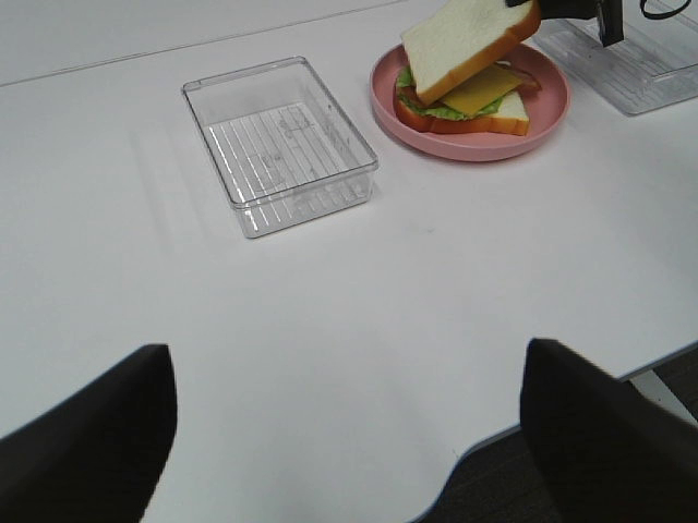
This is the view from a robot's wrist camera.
the surface at (684, 386) z-depth (millimeters): 1151
the surface at (142, 336) distance from lens (millimeters): 408
range to the surface at (672, 151) (millimeters): 547
depth of the surface at (660, 247) (millimeters): 464
farther from camera (the surface at (605, 154) vs the surface at (560, 63)): surface at (560, 63)
the surface at (142, 336) to the surface at (456, 118) straight line (millimeters): 354
